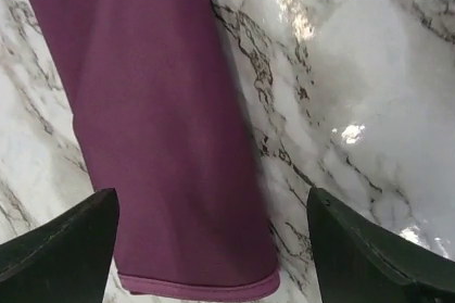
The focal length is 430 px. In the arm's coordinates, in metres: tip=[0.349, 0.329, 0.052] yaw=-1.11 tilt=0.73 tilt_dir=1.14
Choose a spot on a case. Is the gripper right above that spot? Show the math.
Case: at (150, 96)
Spot straight below the gripper: (233, 182)
Error right in the picture ≈ -0.036 m
Error up in the picture ≈ 0.030 m
Picture right, in the arm's axes = (cos(yaw), sin(yaw)) = (cos(-1.11), sin(-1.11)) = (0.445, -0.896)
Picture up, in the arm's axes = (-sin(yaw), cos(yaw)) = (0.896, 0.445)
Move = error right * picture right + error up * picture up = -0.036 * (0.445, -0.896) + 0.030 * (0.896, 0.445) = (0.011, 0.046) m
Goal = tip + move = (0.349, 0.329) + (0.011, 0.046) = (0.360, 0.375) m
Distance to move = sqrt(0.011^2 + 0.046^2) = 0.047 m
Lined up (within 0.02 m)? 0.047 >= 0.02, so no
